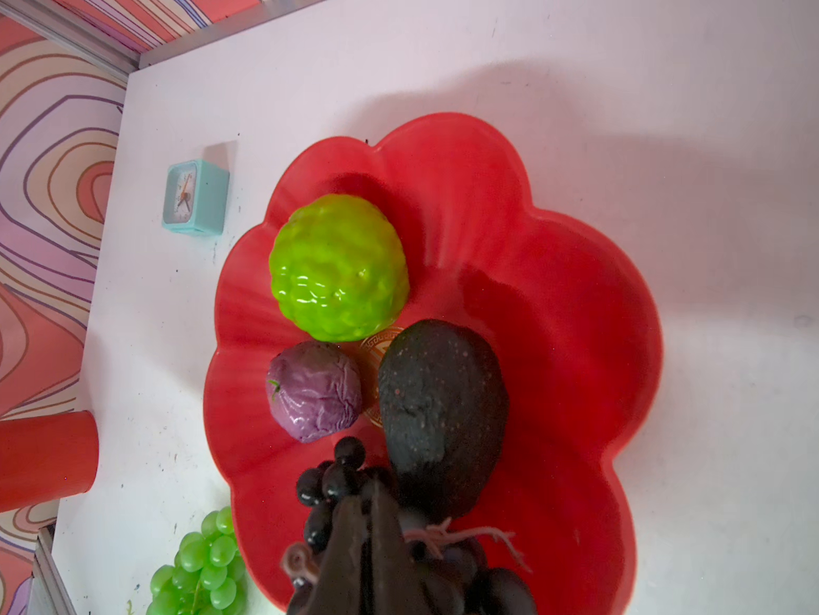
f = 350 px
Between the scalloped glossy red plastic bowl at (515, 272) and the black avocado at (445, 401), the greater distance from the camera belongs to the scalloped glossy red plastic bowl.
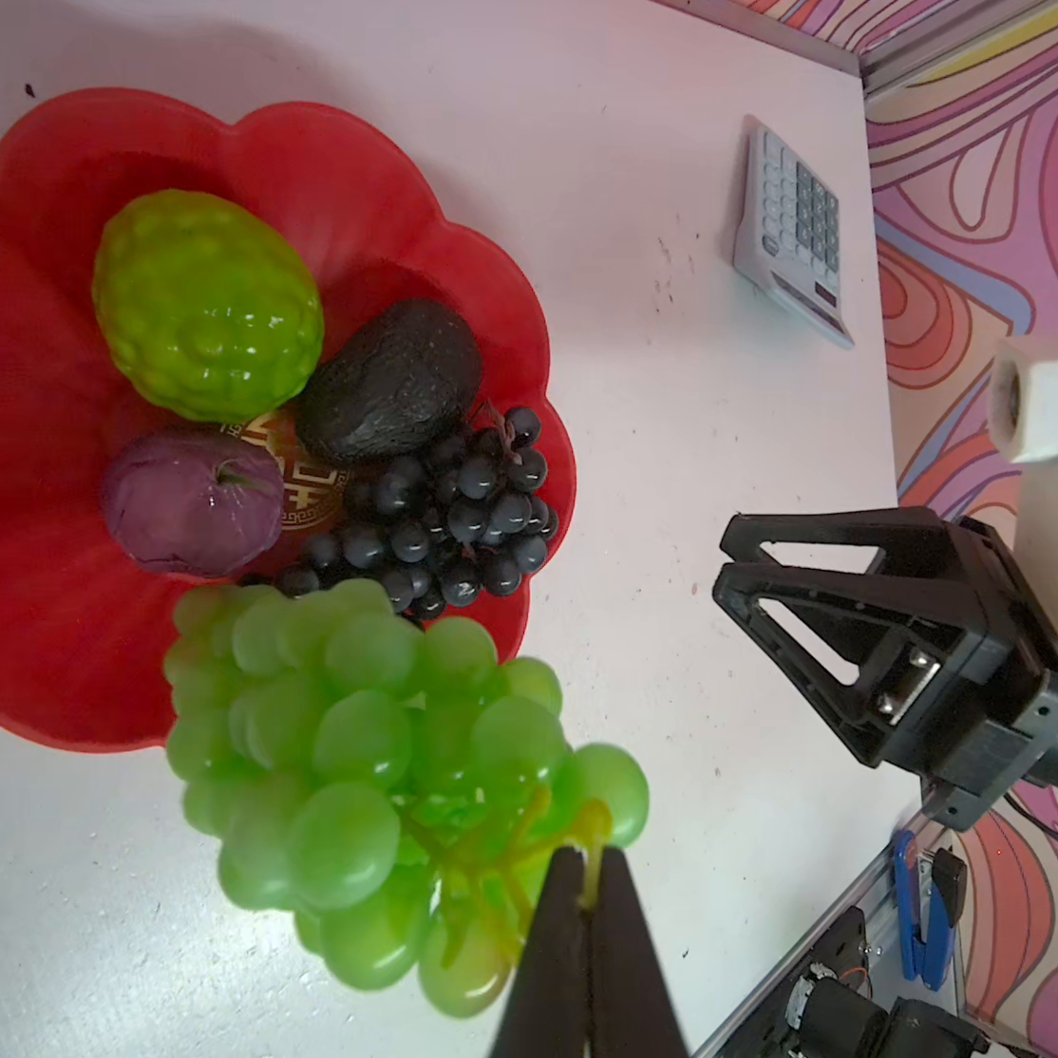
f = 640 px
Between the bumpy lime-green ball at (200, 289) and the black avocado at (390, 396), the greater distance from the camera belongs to the black avocado.
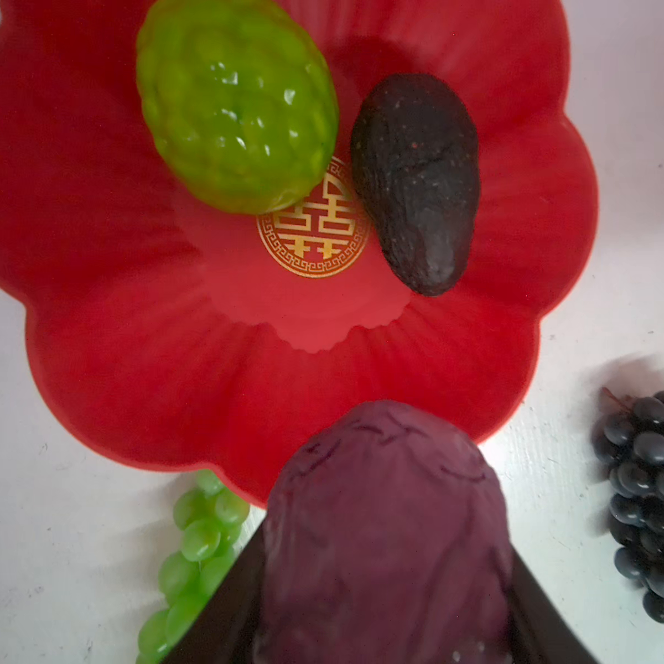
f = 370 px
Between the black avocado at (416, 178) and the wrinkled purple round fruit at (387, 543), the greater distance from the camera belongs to the black avocado.
